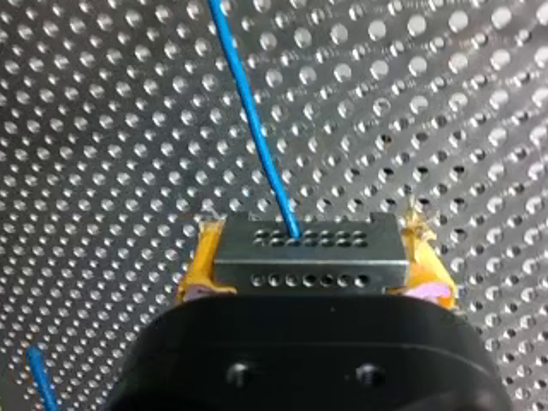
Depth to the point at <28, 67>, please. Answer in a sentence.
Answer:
The point at <28, 67> has a depth from the camera of 34.6 centimeters.
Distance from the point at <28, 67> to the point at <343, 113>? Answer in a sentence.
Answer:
The real-world distance between the point at <343, 113> and the point at <28, 67> is approximately 20.9 centimeters.
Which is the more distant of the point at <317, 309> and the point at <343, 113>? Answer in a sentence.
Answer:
As for the point at <317, 309> and the point at <343, 113>, the farther away is the point at <343, 113>.
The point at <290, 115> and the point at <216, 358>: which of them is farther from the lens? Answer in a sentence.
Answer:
Between the point at <290, 115> and the point at <216, 358>, the object deeper in the scene is the point at <290, 115>.
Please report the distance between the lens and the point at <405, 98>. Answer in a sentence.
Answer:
The range from the camera to the point at <405, 98> is 27.3 centimeters.
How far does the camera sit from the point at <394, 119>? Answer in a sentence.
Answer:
Looking through the camera, the point at <394, 119> is about 28.0 centimeters away.
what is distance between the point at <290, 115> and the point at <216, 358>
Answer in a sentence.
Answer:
The distance of the point at <290, 115> from the point at <216, 358> is about 23.7 centimeters.
